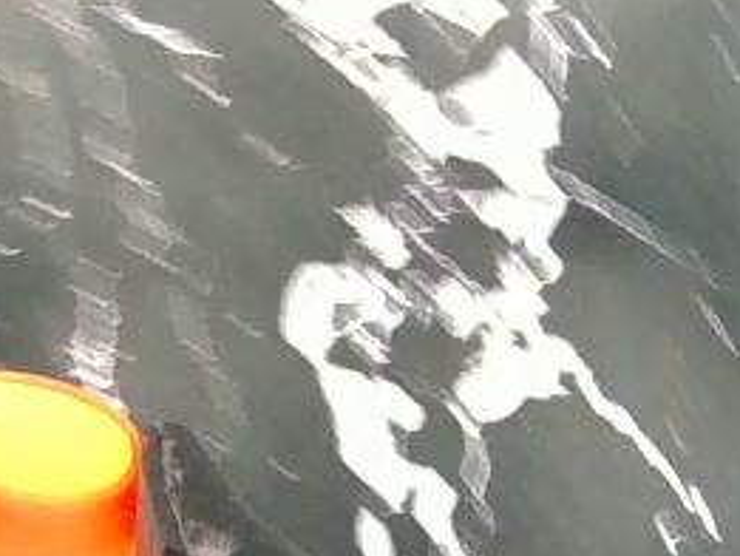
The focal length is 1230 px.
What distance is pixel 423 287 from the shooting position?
262mm

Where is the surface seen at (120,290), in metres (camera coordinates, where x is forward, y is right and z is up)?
(0.280, -0.058, -0.003)

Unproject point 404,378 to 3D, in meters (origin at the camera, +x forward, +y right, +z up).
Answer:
(0.267, 0.006, -0.021)

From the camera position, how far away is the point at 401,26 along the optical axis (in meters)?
0.250

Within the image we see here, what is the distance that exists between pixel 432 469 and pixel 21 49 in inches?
5.13

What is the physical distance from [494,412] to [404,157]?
0.183ft

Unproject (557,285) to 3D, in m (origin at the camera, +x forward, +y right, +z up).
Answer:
(0.255, 0.035, -0.002)

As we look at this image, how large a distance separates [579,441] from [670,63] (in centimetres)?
7.5

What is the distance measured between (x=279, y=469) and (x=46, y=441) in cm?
15.0

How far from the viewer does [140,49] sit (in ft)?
0.870

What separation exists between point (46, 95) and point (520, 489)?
0.440 feet

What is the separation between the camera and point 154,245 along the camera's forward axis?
275 mm

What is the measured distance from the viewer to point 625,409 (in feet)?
0.845

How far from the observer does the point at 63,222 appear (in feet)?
0.917

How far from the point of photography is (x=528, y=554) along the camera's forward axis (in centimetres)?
27.0

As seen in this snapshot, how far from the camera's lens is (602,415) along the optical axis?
0.259 metres

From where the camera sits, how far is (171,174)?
270 millimetres
